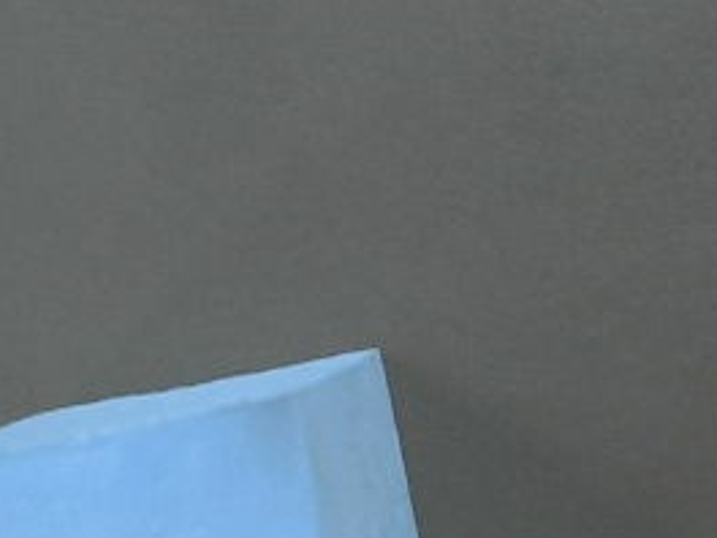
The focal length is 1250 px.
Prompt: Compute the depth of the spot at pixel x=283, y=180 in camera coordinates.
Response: ~21.1 cm

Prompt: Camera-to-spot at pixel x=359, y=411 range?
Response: ~18.1 cm

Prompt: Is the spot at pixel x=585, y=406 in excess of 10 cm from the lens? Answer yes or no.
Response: yes

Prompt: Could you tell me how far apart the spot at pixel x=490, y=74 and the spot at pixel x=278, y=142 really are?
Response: ~3.7 cm

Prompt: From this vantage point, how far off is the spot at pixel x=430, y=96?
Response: ~20.6 cm

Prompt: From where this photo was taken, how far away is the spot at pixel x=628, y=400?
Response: ~20.1 cm

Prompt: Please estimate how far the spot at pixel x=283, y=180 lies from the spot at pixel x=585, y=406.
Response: ~6.1 cm

